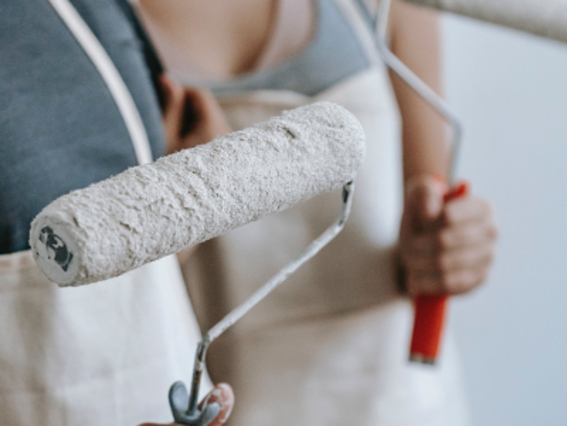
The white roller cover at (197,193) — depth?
51.3 centimetres.
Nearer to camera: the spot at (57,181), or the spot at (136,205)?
The spot at (136,205).
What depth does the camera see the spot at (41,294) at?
70.1 centimetres.
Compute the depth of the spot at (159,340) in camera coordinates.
73.6 centimetres.
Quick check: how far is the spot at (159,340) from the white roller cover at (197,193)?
25.9 centimetres.
